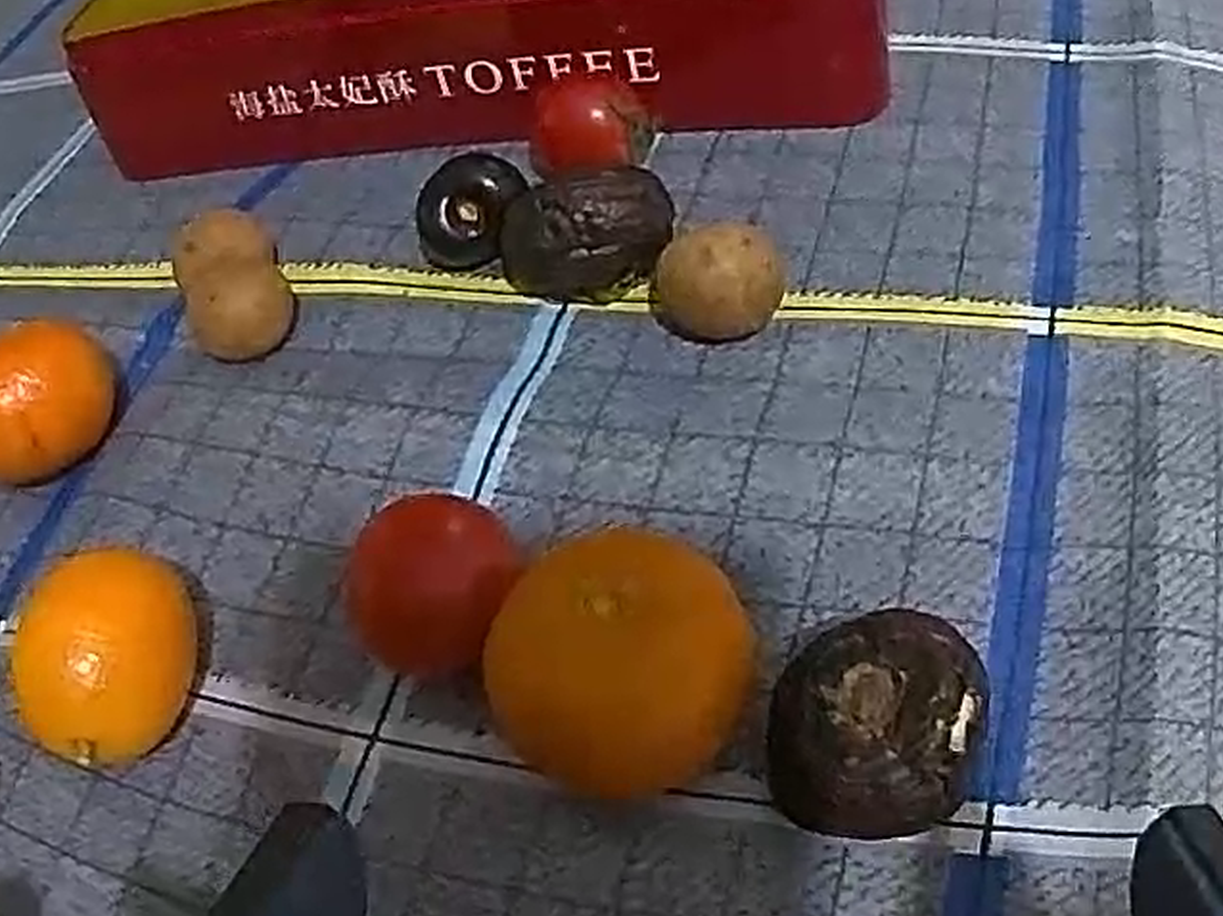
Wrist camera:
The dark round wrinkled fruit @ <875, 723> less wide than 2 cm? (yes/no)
No
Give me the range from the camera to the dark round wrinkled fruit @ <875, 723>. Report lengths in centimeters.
16.7
